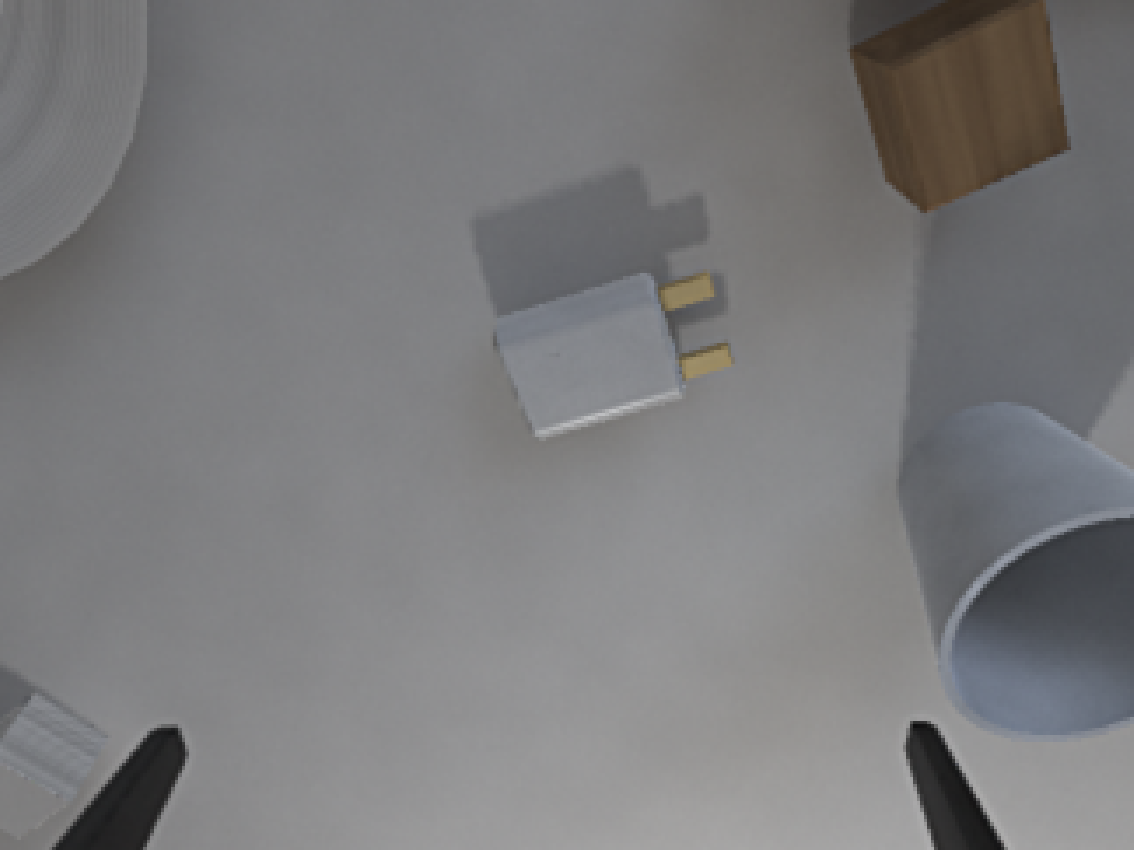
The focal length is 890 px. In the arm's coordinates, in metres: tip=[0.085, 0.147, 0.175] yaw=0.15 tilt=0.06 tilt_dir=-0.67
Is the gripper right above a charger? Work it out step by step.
Charger: at (603, 351)
Where the gripper would land: (569, 272)
Gap right in the picture ≈ 0.009 m
Gap up in the picture ≈ -0.015 m
Picture right, in the arm's axes = (cos(yaw), sin(yaw)) = (cos(0.15), sin(0.15)) = (0.989, 0.149)
Picture up, in the arm's axes = (-sin(yaw), cos(yaw)) = (-0.149, 0.989)
Move = gap right × picture right + gap up × picture up = 0.009 × (0.989, 0.149) + (-0.015) × (-0.149, 0.989) = (0.011, -0.013) m
Target = tip + move = (0.085, 0.147) + (0.011, -0.013) = (0.096, 0.134) m
Length of the move = √(0.011² + (-0.013)²) = 0.017 m
Lined up (within 0.02 m)? 0.017 < 0.02, so yes
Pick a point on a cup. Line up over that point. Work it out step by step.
Cup: at (1072, 596)
Where the gripper would land: (569, 272)
Gap right in the picture ≈ 0.157 m
Gap up in the picture ≈ -0.094 m
Picture right, in the arm's axes = (cos(yaw), sin(yaw)) = (cos(0.15), sin(0.15)) = (0.989, 0.149)
Picture up, in the arm's axes = (-sin(yaw), cos(yaw)) = (-0.149, 0.989)
Move = gap right × picture right + gap up × picture up = 0.157 × (0.989, 0.149) + (-0.094) × (-0.149, 0.989) = (0.169, -0.070) m
Target = tip + move = (0.085, 0.147) + (0.169, -0.070) = (0.254, 0.077) m
Length of the move = √(0.169² + (-0.070)²) = 0.183 m
Lined up before moving (within 0.02 m)? 0.183 ≥ 0.02, so no
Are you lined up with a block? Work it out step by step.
Block: at (964, 92)
Where the gripper would land: (569, 272)
Gap right in the picture ≈ 0.091 m
Gap up in the picture ≈ 0.053 m
Picture right, in the arm's axes = (cos(yaw), sin(yaw)) = (cos(0.15), sin(0.15)) = (0.989, 0.149)
Picture up, in the arm's axes = (-sin(yaw), cos(yaw)) = (-0.149, 0.989)
Move = gap right × picture right + gap up × picture up = 0.091 × (0.989, 0.149) + 0.053 × (-0.149, 0.989) = (0.082, 0.066) m
Target = tip + move = (0.085, 0.147) + (0.082, 0.066) = (0.167, 0.213) m
Length of the move = √(0.082² + 0.066²) = 0.105 m
Lined up (within 0.02 m)? 0.105 ≥ 0.02, so no
